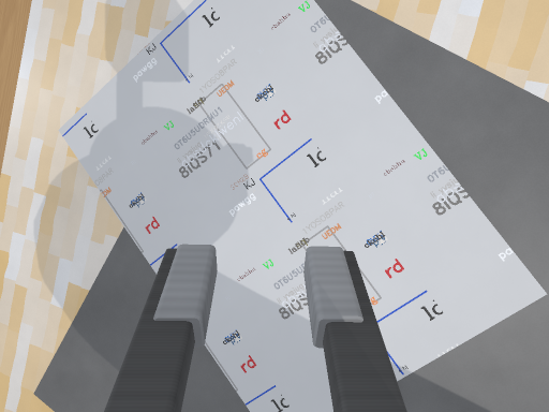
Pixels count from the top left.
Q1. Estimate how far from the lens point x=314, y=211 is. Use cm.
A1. 22.9 cm

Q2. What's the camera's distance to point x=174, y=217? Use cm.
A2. 25.0 cm

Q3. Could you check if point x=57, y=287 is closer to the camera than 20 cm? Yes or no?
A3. No

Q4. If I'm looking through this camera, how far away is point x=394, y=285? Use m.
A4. 0.220 m

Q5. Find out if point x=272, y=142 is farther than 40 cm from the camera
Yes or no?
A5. No

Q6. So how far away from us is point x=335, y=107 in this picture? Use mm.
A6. 223 mm

